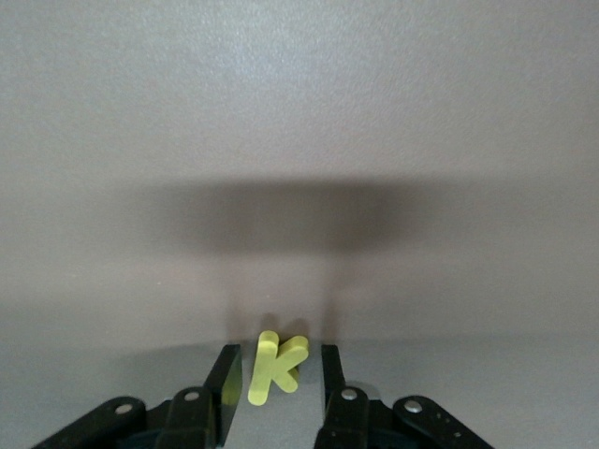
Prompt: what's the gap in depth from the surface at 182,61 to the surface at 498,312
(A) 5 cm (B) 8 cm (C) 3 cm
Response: C

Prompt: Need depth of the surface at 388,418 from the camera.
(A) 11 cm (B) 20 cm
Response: A

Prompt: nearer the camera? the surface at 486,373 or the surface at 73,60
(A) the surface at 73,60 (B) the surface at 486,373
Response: A

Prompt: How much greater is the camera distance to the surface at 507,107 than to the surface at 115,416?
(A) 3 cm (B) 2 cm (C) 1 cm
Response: A

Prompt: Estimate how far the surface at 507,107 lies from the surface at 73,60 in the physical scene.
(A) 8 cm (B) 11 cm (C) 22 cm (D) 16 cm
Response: D

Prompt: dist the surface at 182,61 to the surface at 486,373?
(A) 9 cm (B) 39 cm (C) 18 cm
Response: C

